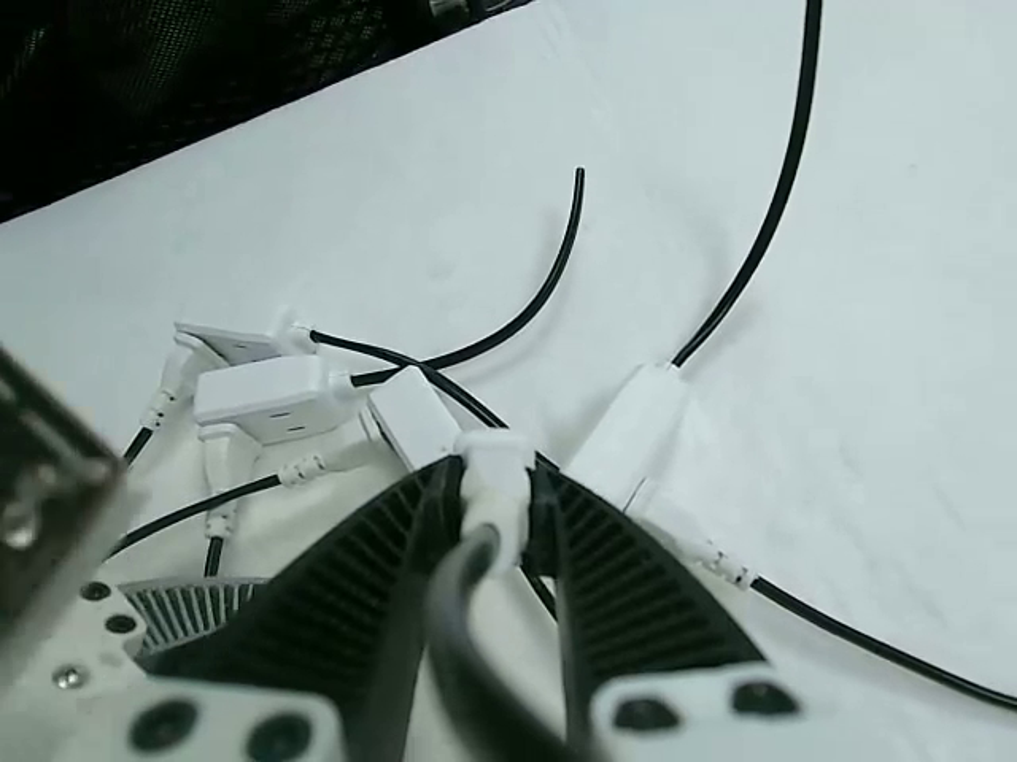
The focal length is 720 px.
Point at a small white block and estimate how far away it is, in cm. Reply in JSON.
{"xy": [417, 415], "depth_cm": 22.3}
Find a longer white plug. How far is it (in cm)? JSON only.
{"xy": [634, 431], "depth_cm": 21.6}
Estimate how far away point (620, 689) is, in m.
0.079
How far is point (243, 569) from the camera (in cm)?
24.9
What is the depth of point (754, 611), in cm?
20.0
